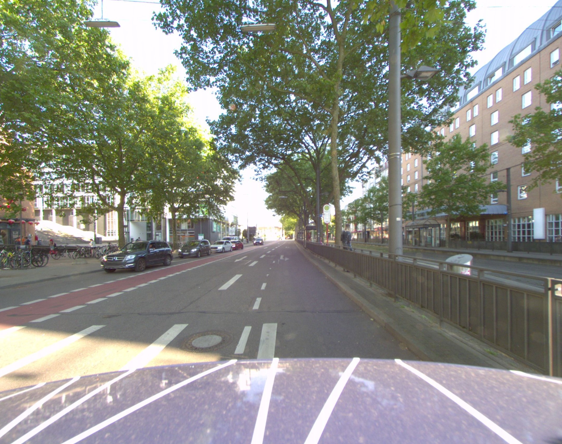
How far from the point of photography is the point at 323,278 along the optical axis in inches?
358

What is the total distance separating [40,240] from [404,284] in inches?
1996

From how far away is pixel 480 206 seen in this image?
2249 centimetres

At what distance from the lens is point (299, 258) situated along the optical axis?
17.7 m

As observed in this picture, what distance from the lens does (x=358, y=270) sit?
23.4ft

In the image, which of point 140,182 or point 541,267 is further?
point 140,182

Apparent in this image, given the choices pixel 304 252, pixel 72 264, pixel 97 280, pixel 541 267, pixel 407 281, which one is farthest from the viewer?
pixel 304 252

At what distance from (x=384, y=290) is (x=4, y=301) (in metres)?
10.7

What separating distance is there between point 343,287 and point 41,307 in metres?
8.32

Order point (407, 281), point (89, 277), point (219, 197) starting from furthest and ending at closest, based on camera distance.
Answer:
point (219, 197), point (89, 277), point (407, 281)

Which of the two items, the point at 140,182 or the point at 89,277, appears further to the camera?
the point at 140,182

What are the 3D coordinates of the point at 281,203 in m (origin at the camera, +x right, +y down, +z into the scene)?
(-0.02, -3.21, 43.66)

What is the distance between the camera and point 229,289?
7667 mm

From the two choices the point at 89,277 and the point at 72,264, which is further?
the point at 72,264

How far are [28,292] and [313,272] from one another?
10654 mm

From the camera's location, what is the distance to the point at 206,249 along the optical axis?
2267cm

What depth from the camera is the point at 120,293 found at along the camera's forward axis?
7579mm

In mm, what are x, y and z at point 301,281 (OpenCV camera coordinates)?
(738, 2234, 8721)

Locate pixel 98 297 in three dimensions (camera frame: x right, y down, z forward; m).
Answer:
(-5.58, 2.32, 6.97)

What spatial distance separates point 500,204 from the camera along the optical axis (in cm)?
3344

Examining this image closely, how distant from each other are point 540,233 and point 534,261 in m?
21.8

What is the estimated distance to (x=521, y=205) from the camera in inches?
1200

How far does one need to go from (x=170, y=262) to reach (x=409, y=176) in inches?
2328
